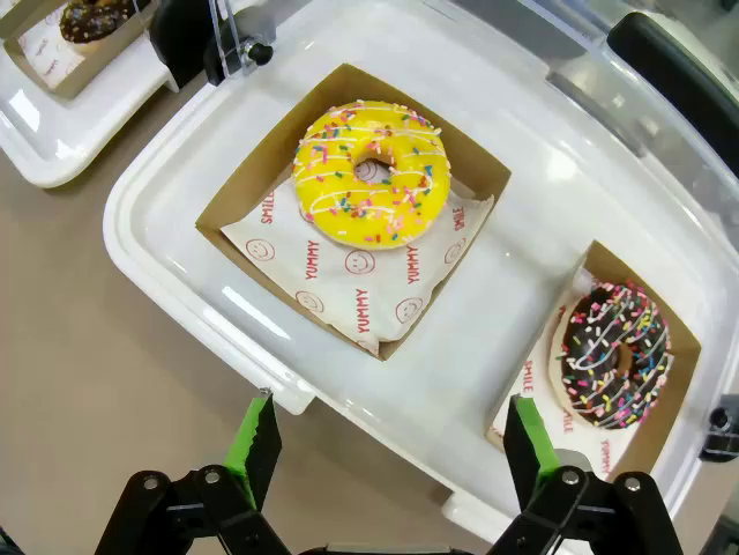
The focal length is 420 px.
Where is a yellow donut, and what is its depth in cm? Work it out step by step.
Location: (363, 214)
Edge pixels: (292, 175), (449, 175)
Size in pixels = 449 − 292 = 157 px
True size ≈ 9.1 cm
Distance = focal length × true size / size in pixels = 420 × 9.1 / 157 = 24.3 cm
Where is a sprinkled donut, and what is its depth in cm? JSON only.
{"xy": [612, 361], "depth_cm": 22.0}
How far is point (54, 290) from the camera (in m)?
0.234
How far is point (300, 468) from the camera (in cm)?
23.4
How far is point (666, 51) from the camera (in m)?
0.071
